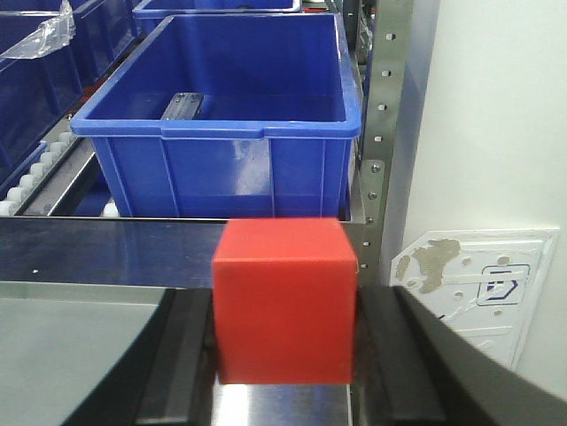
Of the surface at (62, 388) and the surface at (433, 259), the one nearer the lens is the surface at (62, 388).
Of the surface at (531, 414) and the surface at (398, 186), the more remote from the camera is the surface at (398, 186).
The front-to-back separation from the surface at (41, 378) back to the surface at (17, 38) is 531 mm.
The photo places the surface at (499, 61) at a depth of 701 mm.
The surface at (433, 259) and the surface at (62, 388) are 676 mm apart.
